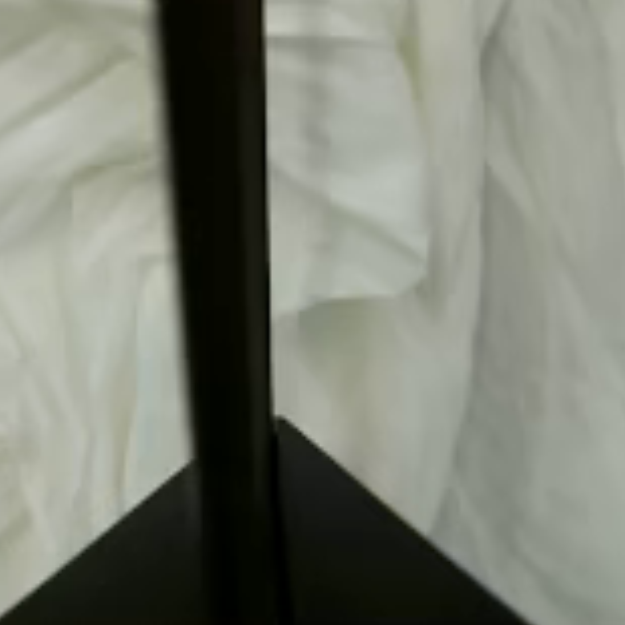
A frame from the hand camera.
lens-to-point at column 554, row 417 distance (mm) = 298
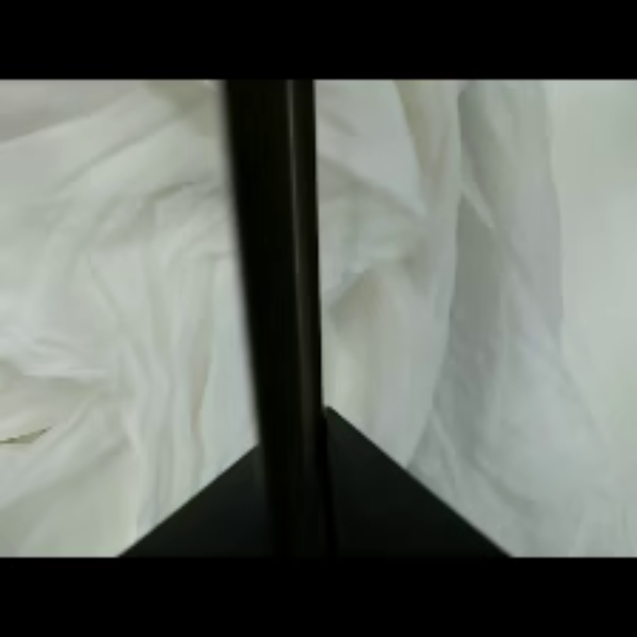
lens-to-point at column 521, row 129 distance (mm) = 291
